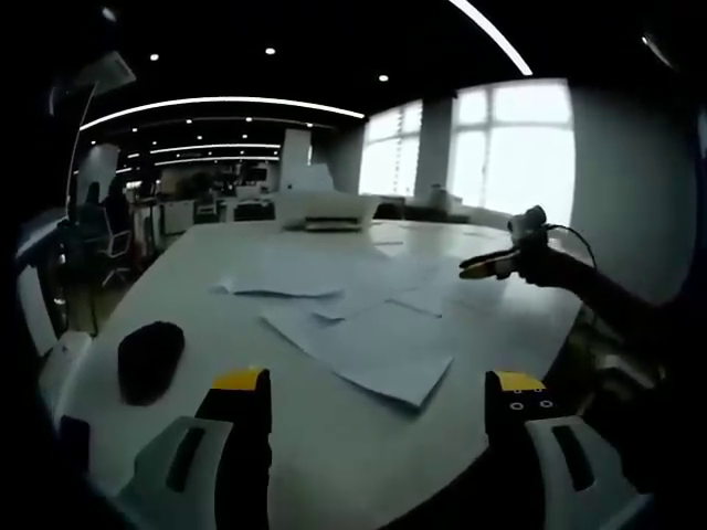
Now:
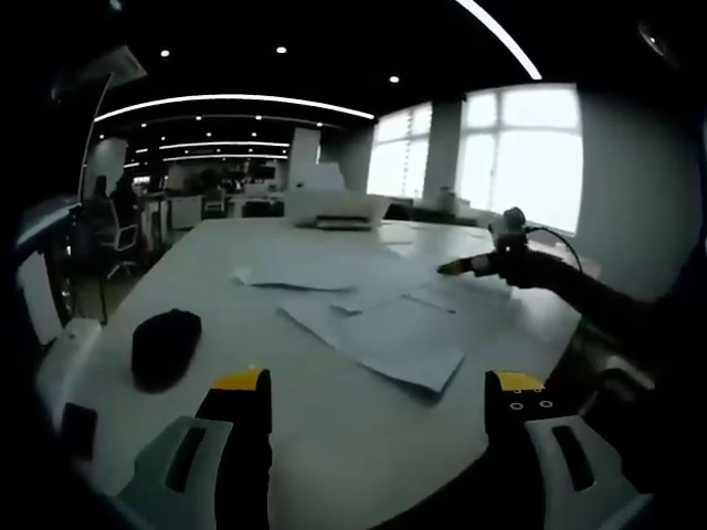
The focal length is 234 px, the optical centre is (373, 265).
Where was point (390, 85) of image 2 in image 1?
[379, 84]
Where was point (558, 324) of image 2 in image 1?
[552, 324]
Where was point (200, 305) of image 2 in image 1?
[183, 316]
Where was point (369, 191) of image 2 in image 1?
[361, 191]
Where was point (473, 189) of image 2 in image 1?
[465, 186]
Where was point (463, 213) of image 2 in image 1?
[455, 210]
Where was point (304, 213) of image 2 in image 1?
[293, 215]
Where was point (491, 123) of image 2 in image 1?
[482, 119]
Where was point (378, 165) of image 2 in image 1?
[369, 164]
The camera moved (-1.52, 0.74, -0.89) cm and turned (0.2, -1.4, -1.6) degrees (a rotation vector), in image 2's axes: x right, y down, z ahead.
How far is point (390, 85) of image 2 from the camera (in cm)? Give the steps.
In image 1: (379, 84)
Lens distortion: too large to triangulate
Estimated depth ≈ 326.8 cm
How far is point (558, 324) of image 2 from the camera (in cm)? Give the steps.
In image 1: (552, 324)
Lens distortion: too large to triangulate
Estimated depth ≈ 28.7 cm
